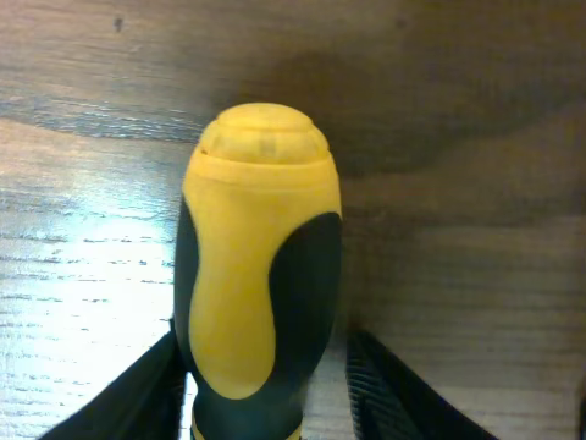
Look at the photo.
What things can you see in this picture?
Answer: A yellow-and-black tool handle, dark gripper fingers and a wooden surface
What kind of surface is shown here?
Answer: It is a brown wooden surface with visible grain.
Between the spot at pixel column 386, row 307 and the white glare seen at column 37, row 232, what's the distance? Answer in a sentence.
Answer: A string stretched from the spot at pixel column 386, row 307 to the white glare seen at column 37, row 232 would measure 3.3 in.
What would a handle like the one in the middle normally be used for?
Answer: It looks like a screwdriver handle, which is normally gripped to turn screws.
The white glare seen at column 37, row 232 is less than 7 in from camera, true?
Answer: yes
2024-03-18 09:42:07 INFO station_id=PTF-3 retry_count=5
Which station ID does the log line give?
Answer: PTF-3
